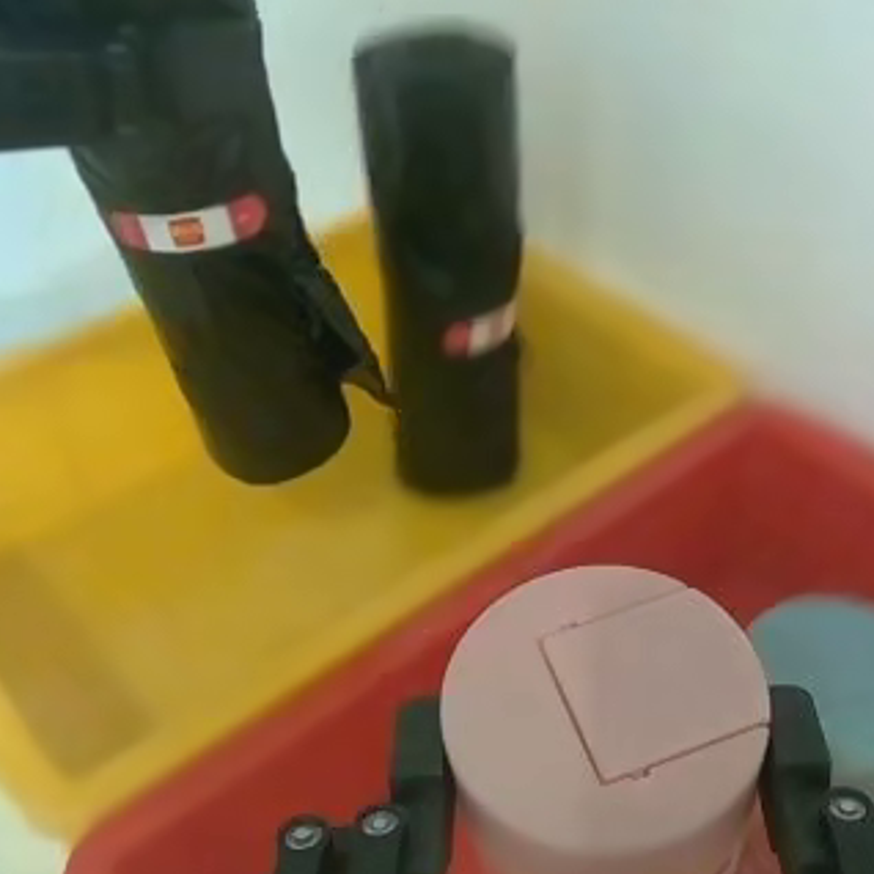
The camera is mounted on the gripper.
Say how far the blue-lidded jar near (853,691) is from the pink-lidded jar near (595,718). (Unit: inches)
4.3 inches

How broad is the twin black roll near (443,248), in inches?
1.7 inches

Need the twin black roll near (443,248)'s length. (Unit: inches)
6.1 inches

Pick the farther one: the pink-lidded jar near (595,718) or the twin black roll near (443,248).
the twin black roll

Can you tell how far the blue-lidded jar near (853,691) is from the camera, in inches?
9.5 inches

